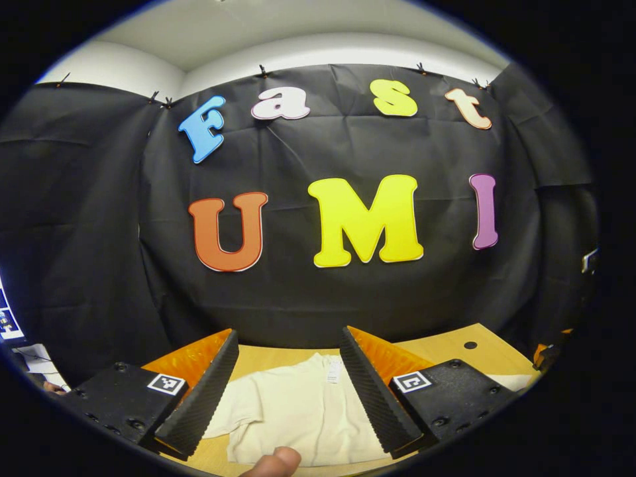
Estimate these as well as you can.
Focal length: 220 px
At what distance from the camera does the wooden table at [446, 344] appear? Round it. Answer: 21in
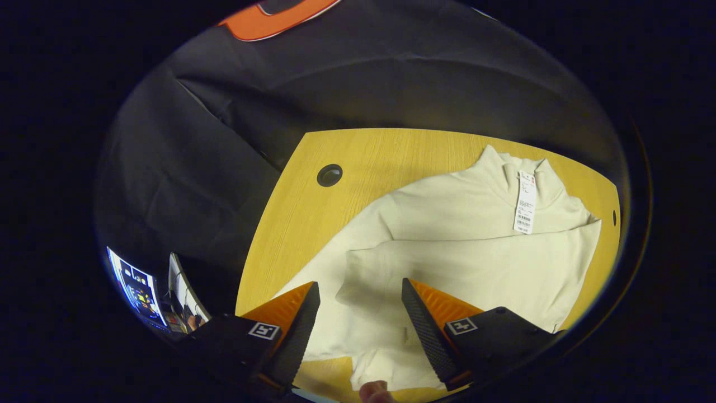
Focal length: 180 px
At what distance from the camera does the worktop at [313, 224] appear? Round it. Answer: 13in
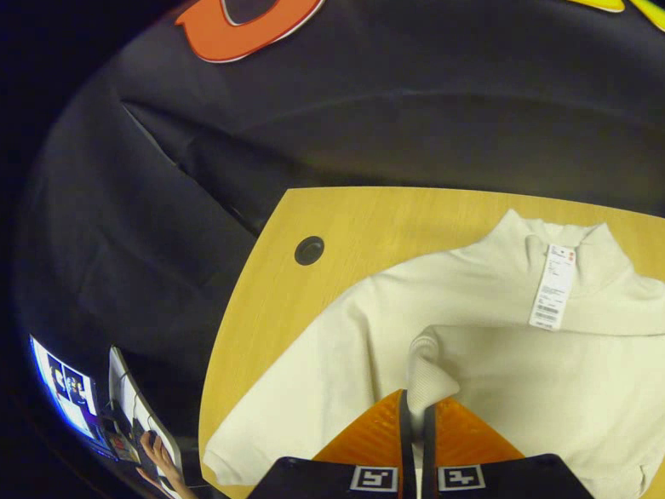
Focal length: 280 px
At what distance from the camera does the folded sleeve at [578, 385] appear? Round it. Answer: 6in
